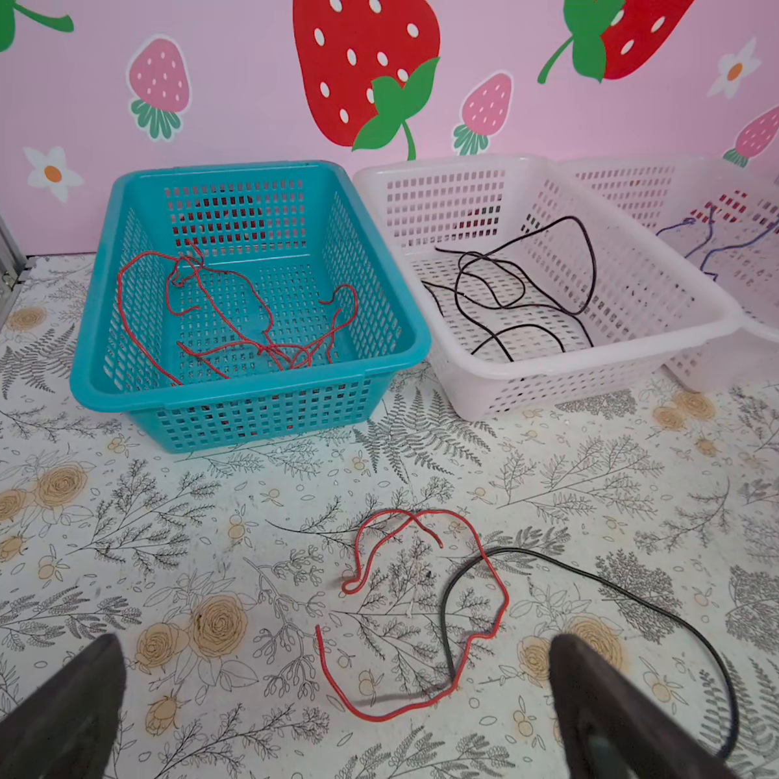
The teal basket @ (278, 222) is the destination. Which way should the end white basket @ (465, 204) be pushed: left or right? Left
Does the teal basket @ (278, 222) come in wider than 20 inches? No
